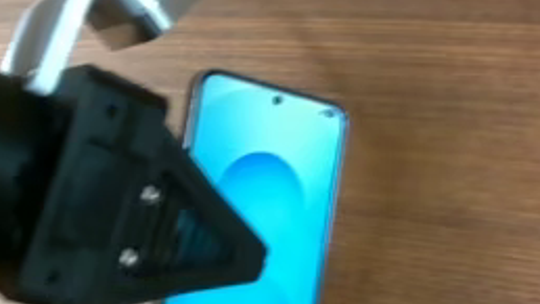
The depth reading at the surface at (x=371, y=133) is 342 mm.
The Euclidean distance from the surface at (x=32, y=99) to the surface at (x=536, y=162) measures 230 mm.
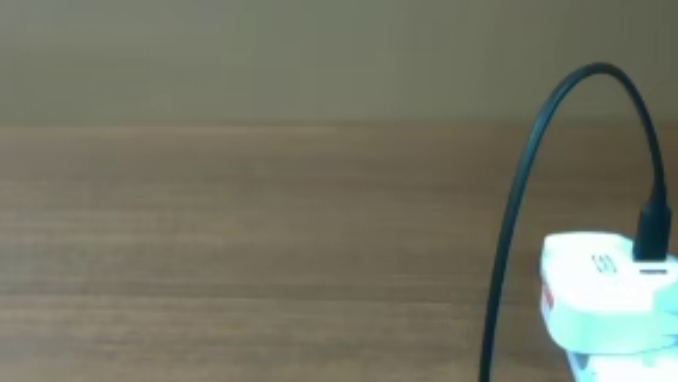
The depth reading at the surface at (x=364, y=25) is 608 mm.
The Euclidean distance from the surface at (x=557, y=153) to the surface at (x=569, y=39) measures 97 mm.
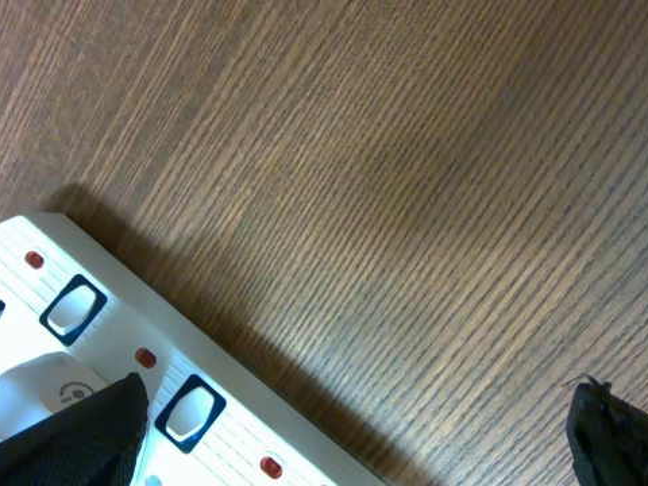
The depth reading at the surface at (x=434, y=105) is 133 mm.
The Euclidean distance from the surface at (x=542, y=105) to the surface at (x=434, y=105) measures 32 mm.
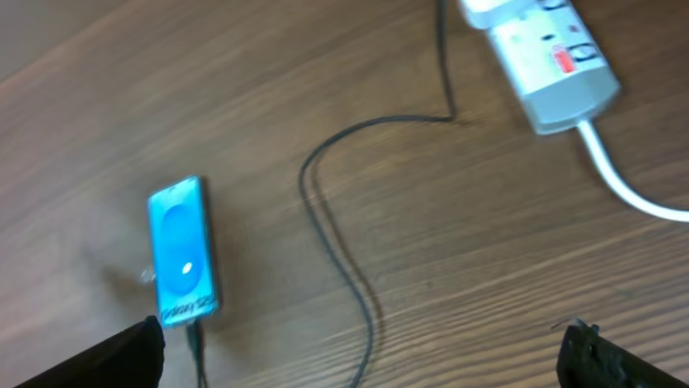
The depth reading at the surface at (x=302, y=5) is 462 mm.
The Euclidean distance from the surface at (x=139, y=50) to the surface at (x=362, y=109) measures 332 mm.
